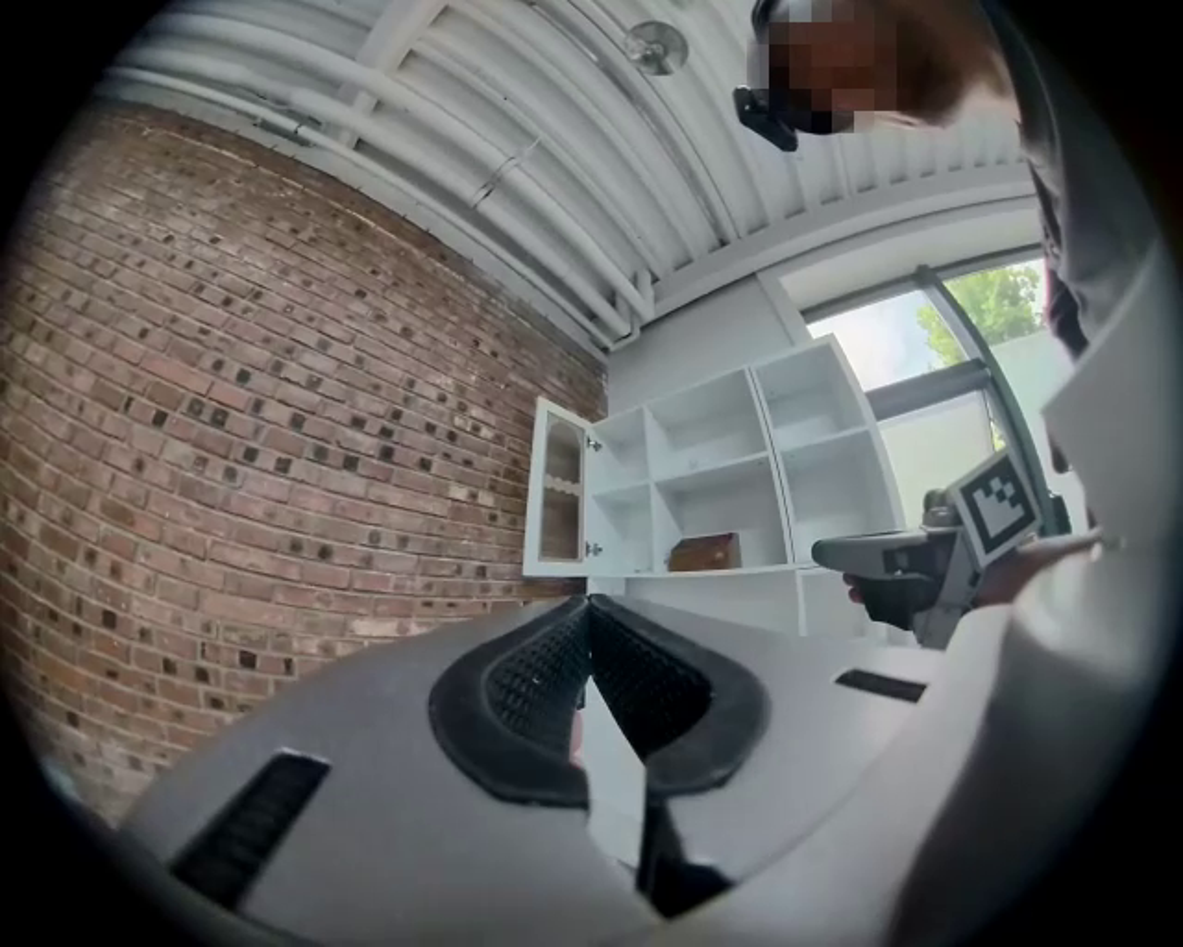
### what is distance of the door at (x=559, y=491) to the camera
The camera is separated from the door at (x=559, y=491) by 997mm.

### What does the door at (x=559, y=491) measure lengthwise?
Physically, the door at (x=559, y=491) is about 643mm in length.

